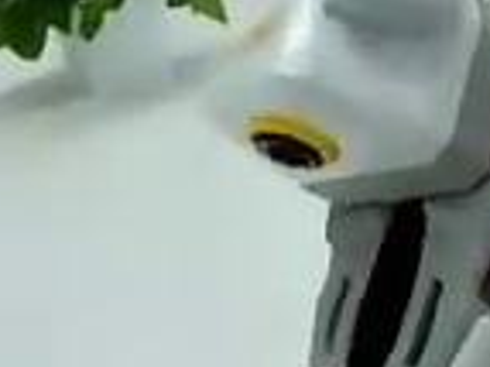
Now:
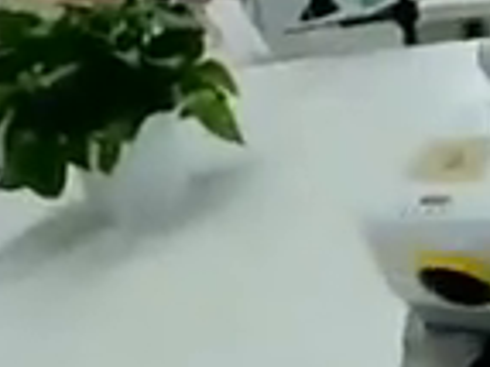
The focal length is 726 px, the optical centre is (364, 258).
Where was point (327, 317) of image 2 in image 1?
[284, 193]
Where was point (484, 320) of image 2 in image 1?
moved
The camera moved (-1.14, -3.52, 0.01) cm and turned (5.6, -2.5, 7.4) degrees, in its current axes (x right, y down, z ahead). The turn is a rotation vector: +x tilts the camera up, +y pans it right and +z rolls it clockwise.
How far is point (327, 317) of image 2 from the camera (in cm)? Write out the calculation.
In image 1: (284, 193)
Lens distortion: small
Without the rotation = (284, 193) rotated by (-5.6, 2.5, -7.4) degrees = (313, 273)
Shift in y = 273 − 317 = -44 px
Pixels from centre = 273 − 258 = 15 px
Depth = (focal length × move down − pixels from centre × move ahead) ÷ shift = (726 × (-3.52) − 15 × 0.01) ÷ (-44) = (-2555.52 − 0.15) ÷ (-44) = -2555.67 ÷ (-44) = 58.1 cm
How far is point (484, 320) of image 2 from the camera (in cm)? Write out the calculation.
In image 1: it moved, so can't triangulate
Depth by eye ≈ 22.9 cm
